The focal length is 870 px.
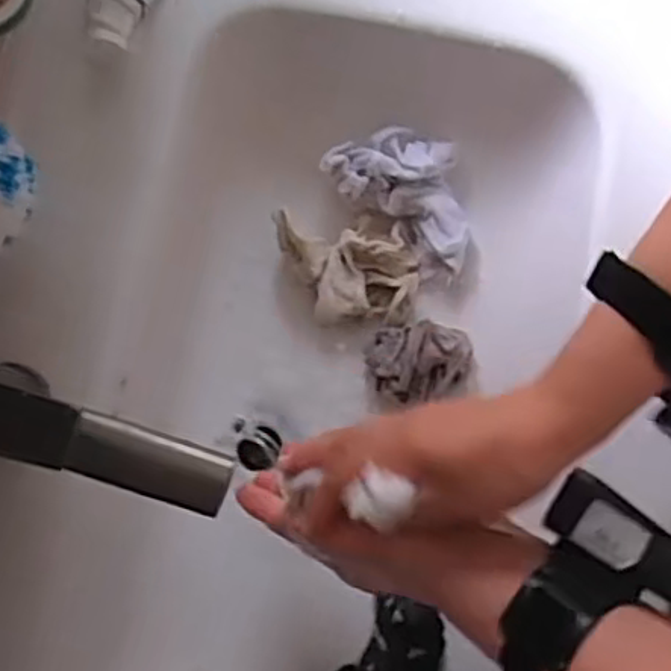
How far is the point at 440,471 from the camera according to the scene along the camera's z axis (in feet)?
1.385

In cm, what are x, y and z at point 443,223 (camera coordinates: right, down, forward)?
(8.0, -8.4, 63.9)

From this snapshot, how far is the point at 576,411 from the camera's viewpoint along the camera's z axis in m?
0.391

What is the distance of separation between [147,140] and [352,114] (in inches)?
5.91

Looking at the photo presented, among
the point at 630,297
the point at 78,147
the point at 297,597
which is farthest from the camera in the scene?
the point at 297,597

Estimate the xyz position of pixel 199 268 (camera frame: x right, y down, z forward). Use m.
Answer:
(-0.102, -0.051, 0.648)

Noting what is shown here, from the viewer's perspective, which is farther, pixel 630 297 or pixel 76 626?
pixel 76 626

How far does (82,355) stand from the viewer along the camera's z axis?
24.54 inches

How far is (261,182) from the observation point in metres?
0.645

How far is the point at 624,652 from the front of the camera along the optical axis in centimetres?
40.0

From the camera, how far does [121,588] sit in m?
0.625

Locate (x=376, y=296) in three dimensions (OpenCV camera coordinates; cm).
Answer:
(3.1, -3.1, 65.6)

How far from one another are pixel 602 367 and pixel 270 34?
342 millimetres

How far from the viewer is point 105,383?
632 millimetres

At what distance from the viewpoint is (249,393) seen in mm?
670

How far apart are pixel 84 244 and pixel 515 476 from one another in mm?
355

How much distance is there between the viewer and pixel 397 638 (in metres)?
0.606

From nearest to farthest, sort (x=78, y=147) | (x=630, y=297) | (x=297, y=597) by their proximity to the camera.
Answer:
1. (x=630, y=297)
2. (x=78, y=147)
3. (x=297, y=597)

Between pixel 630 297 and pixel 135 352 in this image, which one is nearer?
pixel 630 297

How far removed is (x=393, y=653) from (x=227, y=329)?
257 millimetres

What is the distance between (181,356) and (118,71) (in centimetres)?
21.1

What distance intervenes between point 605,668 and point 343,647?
0.280 meters
